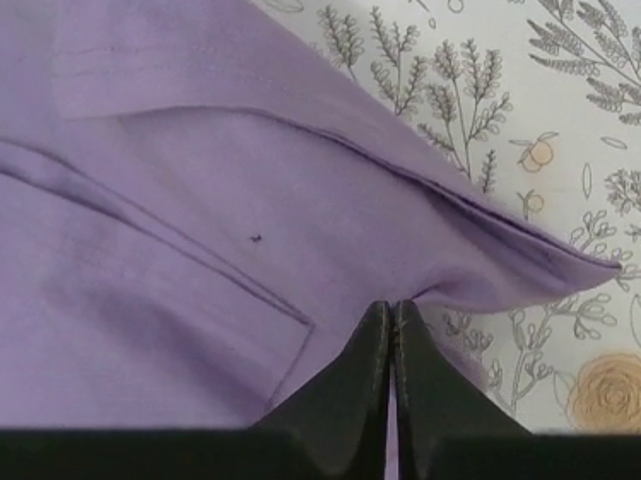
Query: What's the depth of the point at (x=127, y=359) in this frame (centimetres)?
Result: Depth: 29.1cm.
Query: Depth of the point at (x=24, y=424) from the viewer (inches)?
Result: 11.9in from the camera.
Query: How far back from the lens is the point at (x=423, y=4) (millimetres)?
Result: It's 267mm away.
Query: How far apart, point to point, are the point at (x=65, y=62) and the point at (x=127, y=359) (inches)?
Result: I get 4.9in.
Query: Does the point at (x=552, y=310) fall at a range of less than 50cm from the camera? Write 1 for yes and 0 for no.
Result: 1
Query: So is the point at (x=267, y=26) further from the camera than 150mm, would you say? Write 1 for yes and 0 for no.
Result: 1
